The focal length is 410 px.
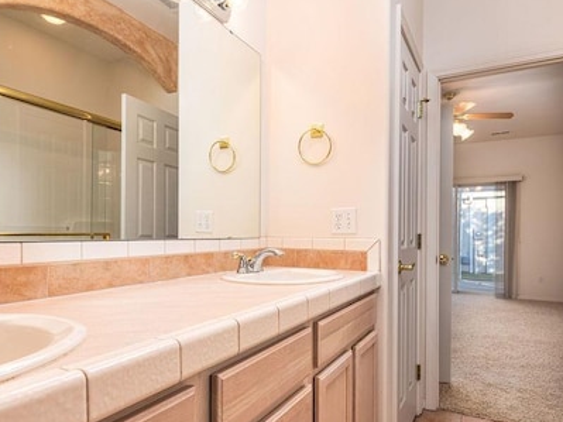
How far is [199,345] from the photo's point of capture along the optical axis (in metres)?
0.62

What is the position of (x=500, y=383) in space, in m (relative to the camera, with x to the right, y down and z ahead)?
(1.54, 1.22, 2.83)

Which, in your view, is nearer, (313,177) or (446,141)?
(313,177)

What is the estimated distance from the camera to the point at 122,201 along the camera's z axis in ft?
4.20

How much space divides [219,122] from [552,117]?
17.1ft

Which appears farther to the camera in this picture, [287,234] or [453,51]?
[453,51]

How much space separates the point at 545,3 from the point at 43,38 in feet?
8.19

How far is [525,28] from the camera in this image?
2.37 meters

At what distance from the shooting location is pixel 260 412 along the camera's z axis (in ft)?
2.61

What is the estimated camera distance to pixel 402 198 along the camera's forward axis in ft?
6.45

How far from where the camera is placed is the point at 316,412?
104 centimetres

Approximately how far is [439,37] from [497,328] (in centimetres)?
340

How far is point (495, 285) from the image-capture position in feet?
22.4

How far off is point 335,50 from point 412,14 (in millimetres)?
707

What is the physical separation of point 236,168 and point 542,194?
6112 millimetres

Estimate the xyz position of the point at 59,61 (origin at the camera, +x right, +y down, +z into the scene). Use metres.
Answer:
(-0.61, -0.41, 1.13)

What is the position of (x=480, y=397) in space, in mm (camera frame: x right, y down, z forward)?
(1285, 1210, 2583)

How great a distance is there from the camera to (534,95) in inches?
177

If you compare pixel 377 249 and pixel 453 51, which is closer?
pixel 377 249

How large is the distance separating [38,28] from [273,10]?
1.24 metres

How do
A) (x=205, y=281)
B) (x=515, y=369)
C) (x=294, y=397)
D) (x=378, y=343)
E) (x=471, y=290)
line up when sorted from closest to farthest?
(x=294, y=397), (x=205, y=281), (x=378, y=343), (x=515, y=369), (x=471, y=290)

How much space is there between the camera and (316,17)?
1927 millimetres

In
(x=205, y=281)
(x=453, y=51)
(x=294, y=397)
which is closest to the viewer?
(x=294, y=397)
